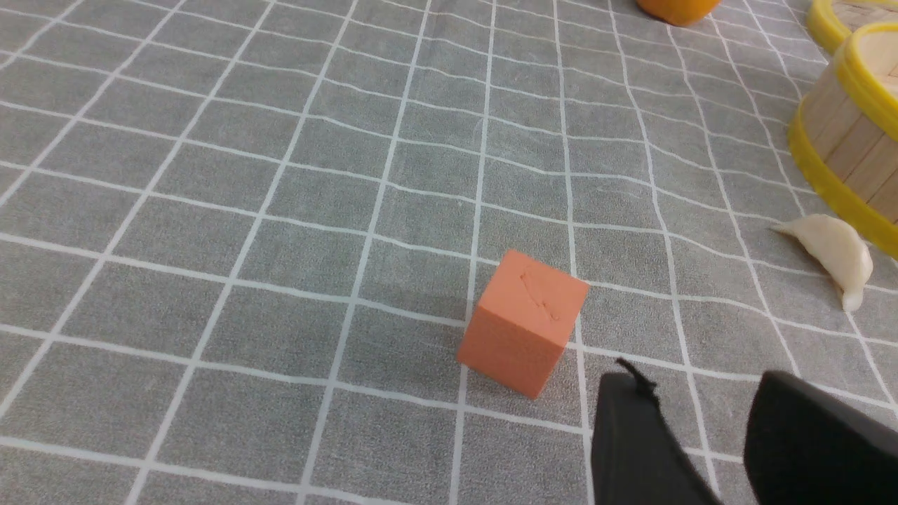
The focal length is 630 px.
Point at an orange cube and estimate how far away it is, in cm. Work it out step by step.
Location: (525, 325)
Edges: (495, 381), (549, 265)
Span in the image = √((549 - 495)² + (381 - 265)²) = 128 px
Actual span ≈ 4.9 cm
Depth = focal length × actual span / span in the image = 630 × 4.9 / 128 = 24.1 cm
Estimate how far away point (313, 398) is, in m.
0.23
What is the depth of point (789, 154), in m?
0.42
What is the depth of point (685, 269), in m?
0.33
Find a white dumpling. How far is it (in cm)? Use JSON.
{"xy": [835, 254], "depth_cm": 34.1}
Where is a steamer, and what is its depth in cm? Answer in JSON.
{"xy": [852, 133], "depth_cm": 37.8}
